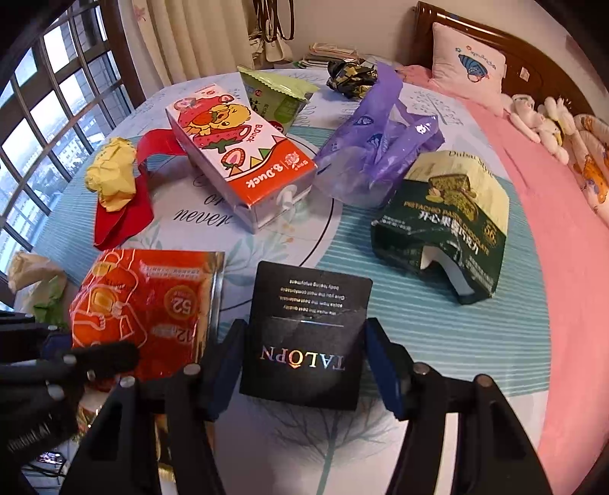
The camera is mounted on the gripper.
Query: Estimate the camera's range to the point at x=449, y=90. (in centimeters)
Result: 60.0 cm
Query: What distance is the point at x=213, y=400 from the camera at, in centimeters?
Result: 6.3 cm
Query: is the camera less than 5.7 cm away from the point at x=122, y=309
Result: No
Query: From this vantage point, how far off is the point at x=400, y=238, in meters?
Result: 0.118 m
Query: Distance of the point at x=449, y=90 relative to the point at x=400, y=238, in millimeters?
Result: 975 mm
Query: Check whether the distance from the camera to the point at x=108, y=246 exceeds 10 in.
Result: No
